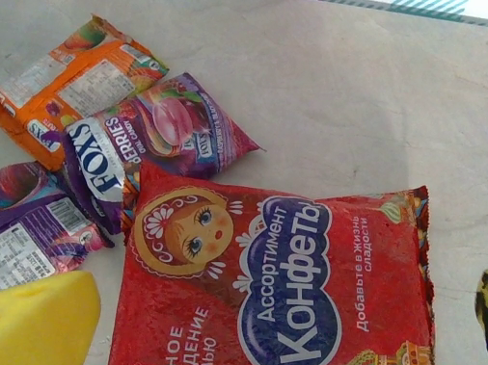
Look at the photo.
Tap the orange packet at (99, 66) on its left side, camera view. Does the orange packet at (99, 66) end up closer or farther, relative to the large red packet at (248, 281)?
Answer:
closer
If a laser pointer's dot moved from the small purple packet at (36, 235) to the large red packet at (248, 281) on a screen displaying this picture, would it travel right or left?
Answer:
right
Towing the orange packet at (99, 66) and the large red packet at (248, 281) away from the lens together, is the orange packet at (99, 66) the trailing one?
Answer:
no
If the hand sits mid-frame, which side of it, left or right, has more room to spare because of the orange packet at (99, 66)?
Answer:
right
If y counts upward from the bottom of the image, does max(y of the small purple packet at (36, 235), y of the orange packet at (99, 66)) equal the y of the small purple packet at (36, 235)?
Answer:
no
